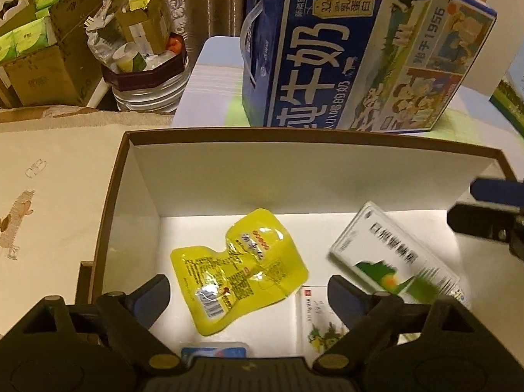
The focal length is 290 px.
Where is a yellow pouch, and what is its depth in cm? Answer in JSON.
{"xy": [259, 270], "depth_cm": 24.2}
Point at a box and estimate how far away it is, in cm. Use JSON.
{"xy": [371, 46], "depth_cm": 22.7}
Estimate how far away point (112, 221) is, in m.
0.159
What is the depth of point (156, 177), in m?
0.222
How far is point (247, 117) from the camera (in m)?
0.359
